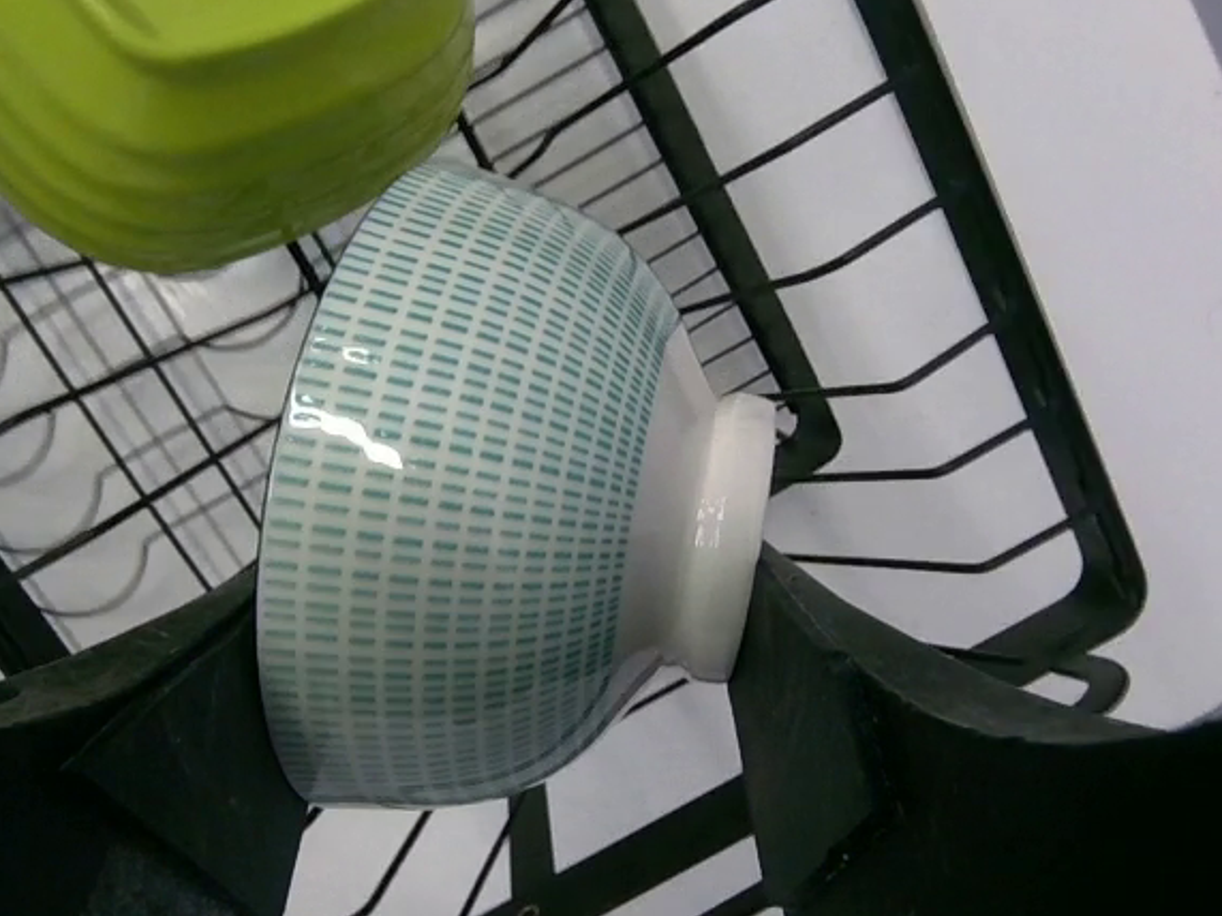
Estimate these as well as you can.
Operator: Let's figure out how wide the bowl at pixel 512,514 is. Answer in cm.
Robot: 6.6 cm
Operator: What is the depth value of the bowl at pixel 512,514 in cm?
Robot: 10.1 cm
